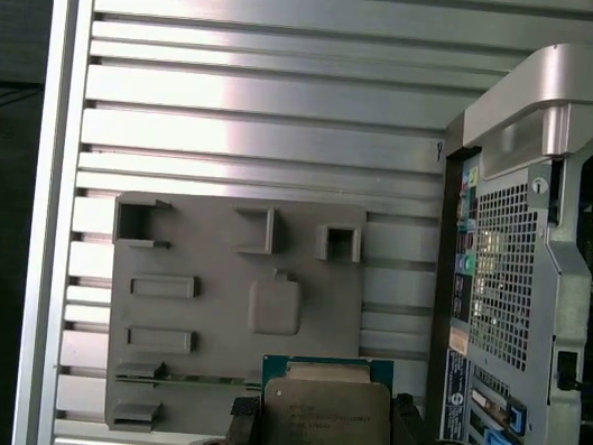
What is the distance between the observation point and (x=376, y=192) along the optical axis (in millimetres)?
398

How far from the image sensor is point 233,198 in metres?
0.392

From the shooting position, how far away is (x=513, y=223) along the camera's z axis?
0.914 ft

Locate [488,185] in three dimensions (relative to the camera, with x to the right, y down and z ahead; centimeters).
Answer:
(14.0, -2.7, 32.4)

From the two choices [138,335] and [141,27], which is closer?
[138,335]

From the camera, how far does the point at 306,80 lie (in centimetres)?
40.4

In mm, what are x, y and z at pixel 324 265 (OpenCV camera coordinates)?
(24, 37, 388)

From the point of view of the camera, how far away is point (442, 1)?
1.335 ft

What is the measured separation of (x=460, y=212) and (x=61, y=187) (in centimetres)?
35.0

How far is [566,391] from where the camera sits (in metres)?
0.220

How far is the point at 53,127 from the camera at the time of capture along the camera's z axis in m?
0.400

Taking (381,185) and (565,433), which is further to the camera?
(381,185)

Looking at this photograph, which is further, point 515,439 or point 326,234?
point 326,234

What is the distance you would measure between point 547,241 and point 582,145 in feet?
0.173

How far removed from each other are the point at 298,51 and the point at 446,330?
0.277 metres

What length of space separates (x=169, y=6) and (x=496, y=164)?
1.027 feet

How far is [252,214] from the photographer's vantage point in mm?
380

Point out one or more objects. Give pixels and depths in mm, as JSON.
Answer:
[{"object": "grey tray", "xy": [190, 337], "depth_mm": 372}, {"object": "cpu", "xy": [317, 430], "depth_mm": 146}]
